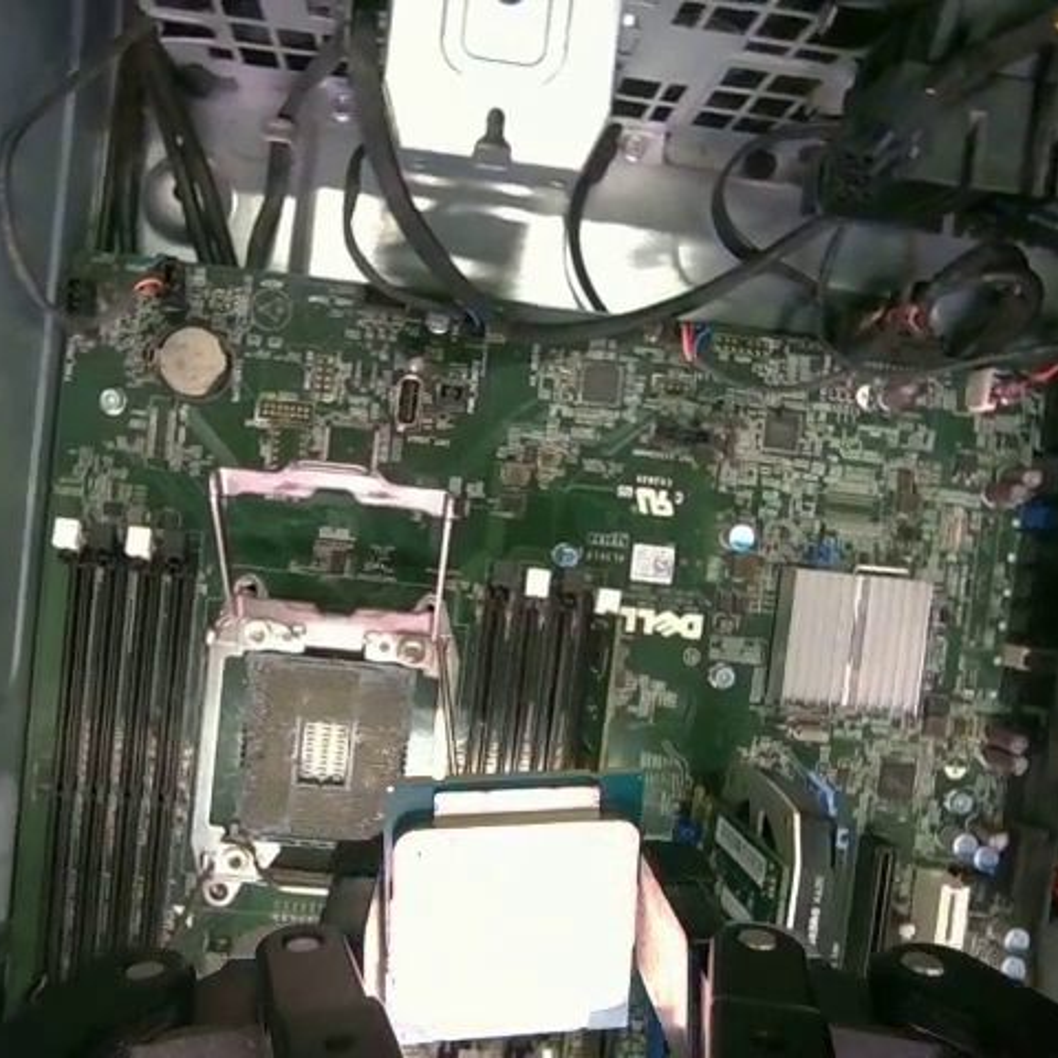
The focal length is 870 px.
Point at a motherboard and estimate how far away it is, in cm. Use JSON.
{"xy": [371, 541], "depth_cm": 26.9}
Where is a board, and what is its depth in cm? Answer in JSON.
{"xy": [607, 461], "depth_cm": 27.2}
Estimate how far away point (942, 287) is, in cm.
25.7
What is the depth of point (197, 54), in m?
0.263
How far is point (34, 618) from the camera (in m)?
0.265
